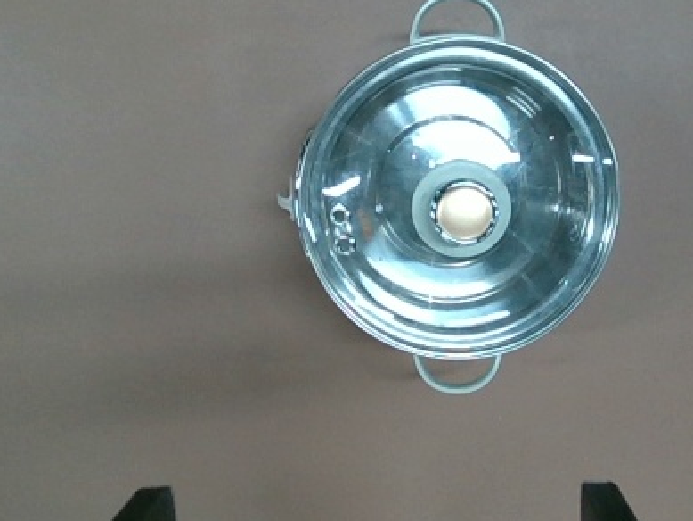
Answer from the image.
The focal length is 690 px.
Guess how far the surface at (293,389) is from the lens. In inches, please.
Looks like 27.0in.
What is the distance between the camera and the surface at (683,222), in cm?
The camera is 62.1cm from the surface at (683,222).
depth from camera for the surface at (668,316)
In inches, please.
It's 25.2in away.
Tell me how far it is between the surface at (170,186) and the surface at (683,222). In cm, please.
Looks like 48.3cm.
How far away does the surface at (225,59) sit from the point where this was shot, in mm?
The surface at (225,59) sits about 632mm away.
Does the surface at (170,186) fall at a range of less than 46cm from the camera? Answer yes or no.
No
